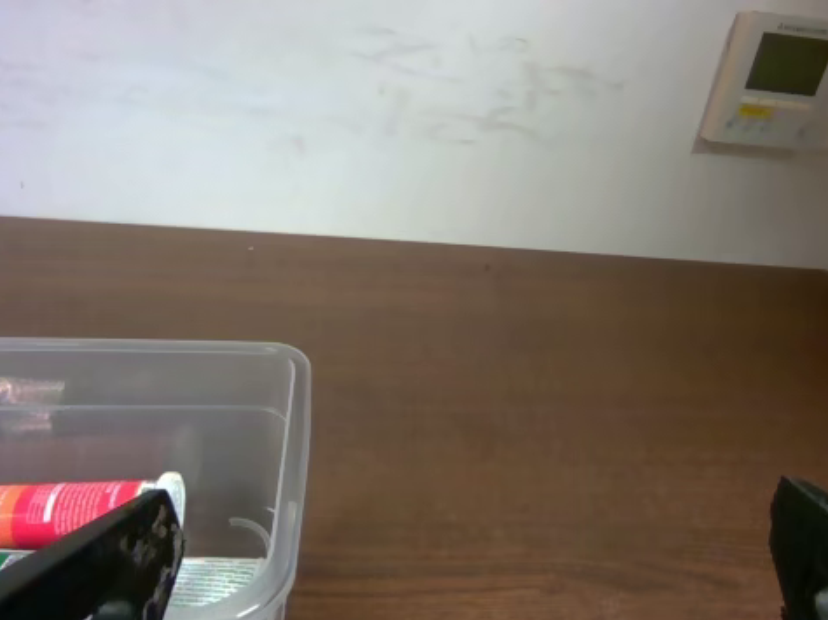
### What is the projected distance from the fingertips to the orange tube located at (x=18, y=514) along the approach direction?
Roughly 11.4 centimeters

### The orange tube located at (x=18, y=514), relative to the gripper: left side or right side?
Left

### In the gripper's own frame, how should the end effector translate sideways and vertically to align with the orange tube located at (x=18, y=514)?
19.0 centimeters left / 11.2 centimeters down

